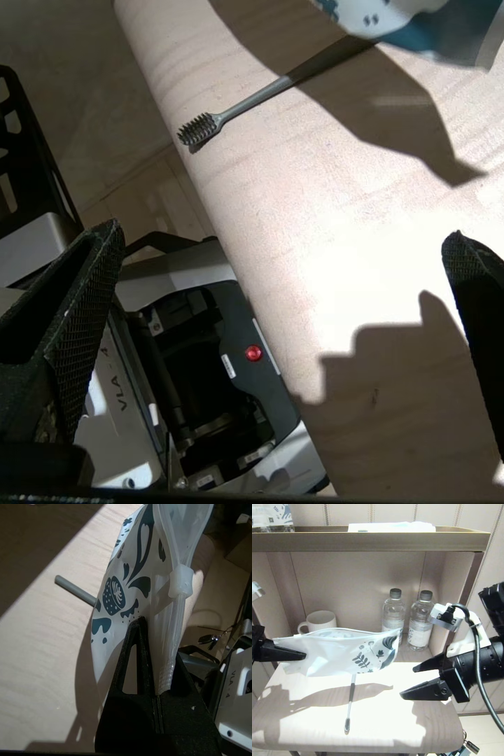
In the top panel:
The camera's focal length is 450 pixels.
Camera distance of pixel (407, 239)?
1: 116 mm
2: 225 mm
2: 225 mm
Camera distance of pixel (2, 52)?
1: 734 mm
2: 2747 mm
3: 1420 mm
4: 5314 mm
3: 1420 mm
Camera distance of pixel (169, 108)?
1: 196 mm
2: 289 mm
3: 133 mm
2: 289 mm
Camera distance of pixel (261, 289)?
1: 246 mm
2: 139 mm
1: 246 mm
Camera distance of pixel (280, 70)?
1: 262 mm
2: 121 mm
1: 262 mm
Camera distance of pixel (23, 60)?
1: 453 mm
2: 658 mm
3: 956 mm
4: 1390 mm
4: 1390 mm
